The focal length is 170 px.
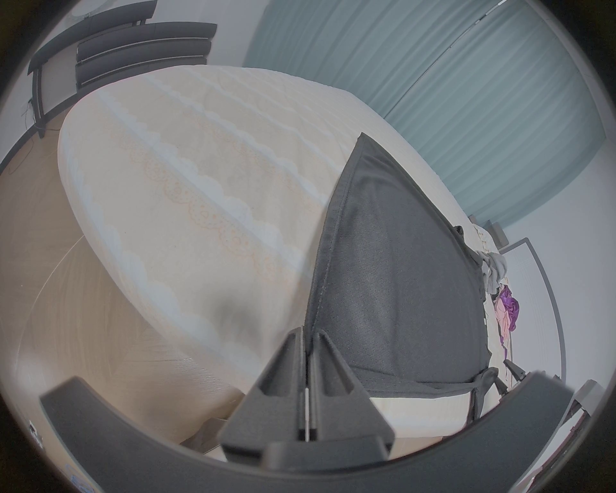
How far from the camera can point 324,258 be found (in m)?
0.128

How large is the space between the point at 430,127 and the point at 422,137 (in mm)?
117

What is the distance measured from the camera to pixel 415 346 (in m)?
0.136

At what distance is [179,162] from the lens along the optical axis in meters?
0.106

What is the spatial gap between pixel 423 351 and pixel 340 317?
12.3 cm

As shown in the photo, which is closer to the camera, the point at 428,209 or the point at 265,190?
the point at 265,190

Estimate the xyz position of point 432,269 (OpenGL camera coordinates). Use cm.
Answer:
(19.3, -3.5, -21.7)

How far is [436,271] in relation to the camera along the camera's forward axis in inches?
8.64

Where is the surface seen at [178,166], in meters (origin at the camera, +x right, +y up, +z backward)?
(-0.103, 0.063, -0.104)

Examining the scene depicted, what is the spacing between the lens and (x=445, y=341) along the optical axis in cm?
16.4

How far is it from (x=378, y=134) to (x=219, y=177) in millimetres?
587

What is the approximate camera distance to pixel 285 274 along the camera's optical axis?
114 millimetres

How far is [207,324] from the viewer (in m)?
0.082

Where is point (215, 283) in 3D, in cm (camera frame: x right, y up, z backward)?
(-5.6, -2.2, -9.1)

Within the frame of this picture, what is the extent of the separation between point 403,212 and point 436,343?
19.6 centimetres

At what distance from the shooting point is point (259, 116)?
18.7 cm

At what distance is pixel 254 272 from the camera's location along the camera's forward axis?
105mm

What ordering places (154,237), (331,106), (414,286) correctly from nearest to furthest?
(154,237), (414,286), (331,106)

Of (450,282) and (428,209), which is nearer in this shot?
(450,282)

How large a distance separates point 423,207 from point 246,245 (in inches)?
14.39

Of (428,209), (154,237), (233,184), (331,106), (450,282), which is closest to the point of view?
(154,237)

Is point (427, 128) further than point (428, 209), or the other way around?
point (427, 128)

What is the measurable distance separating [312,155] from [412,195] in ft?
0.785
